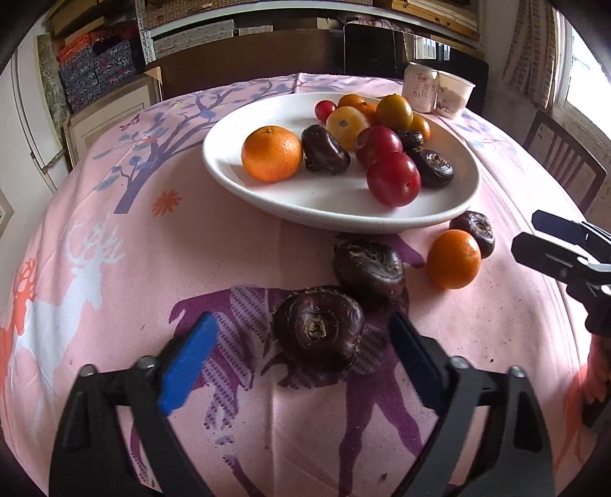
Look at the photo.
**Which one is closer to the lens, the surface at <244, 319> or the surface at <348, 170>, in this image?**
the surface at <244, 319>

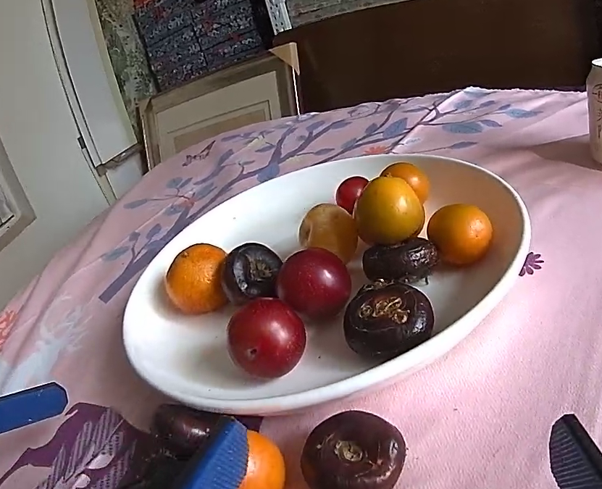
**Which one is closer to the lens, the surface at <563, 139> or the surface at <129, 219>, in this image?**
the surface at <563, 139>

